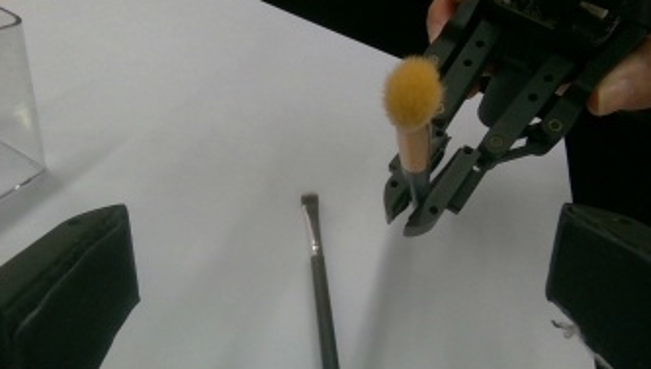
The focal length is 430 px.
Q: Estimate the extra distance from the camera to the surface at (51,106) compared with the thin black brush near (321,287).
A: approximately 4.4 centimetres
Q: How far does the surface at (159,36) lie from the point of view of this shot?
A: approximately 36.7 centimetres
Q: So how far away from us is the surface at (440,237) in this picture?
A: approximately 28.4 centimetres
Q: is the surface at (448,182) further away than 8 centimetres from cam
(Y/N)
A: Y
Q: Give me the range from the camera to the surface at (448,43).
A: approximately 17.7 centimetres
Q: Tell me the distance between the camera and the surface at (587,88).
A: approximately 16.4 centimetres
